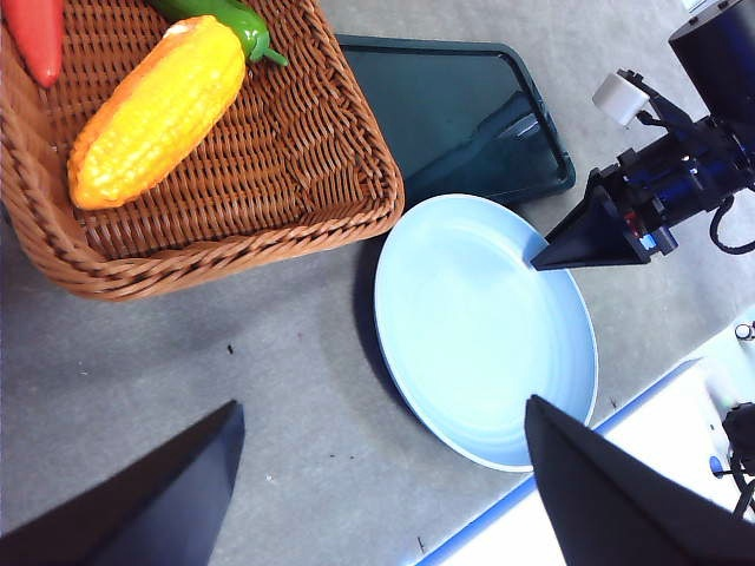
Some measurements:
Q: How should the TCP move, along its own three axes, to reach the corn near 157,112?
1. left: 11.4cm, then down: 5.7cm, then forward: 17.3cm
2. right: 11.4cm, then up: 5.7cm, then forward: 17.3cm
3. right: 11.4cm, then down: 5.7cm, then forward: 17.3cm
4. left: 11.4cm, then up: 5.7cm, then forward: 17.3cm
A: 4.
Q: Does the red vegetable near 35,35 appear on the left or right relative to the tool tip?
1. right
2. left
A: 2.
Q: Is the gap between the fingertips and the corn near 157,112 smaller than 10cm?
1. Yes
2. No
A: 2.
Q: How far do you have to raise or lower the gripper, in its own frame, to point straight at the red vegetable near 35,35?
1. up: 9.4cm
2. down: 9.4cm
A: 1.
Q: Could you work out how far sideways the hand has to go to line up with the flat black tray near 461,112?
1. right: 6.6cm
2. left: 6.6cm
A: 1.
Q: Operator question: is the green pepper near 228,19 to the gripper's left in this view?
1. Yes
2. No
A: 1.
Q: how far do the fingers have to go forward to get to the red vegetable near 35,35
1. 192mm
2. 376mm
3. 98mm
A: 1.
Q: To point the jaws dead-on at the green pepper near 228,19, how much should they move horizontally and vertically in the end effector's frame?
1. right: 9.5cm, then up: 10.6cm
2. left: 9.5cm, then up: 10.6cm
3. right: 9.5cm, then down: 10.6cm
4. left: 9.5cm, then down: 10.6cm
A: 2.
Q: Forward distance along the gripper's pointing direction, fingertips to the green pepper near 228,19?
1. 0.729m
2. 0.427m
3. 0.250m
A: 3.
